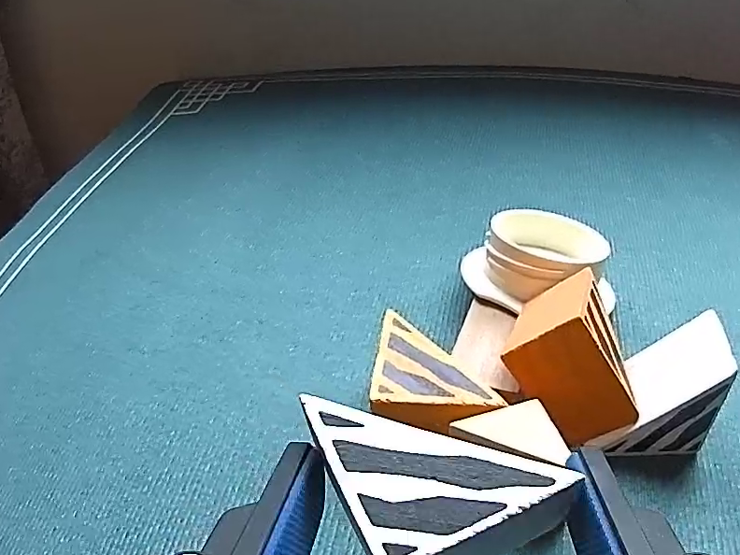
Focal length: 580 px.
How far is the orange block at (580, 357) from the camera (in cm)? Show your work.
Real size ≈ 3.4 cm
Edge pixels: (517, 381), (619, 343)
Apparent size = √((619 - 517)² + (381 - 343)²) = 109 px
Distance from the camera = focal length × real size / apparent size = 580 × 3.4 / 109 = 18.1 cm
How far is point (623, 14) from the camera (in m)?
0.44
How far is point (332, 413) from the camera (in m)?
0.11
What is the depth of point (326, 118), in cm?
40.5
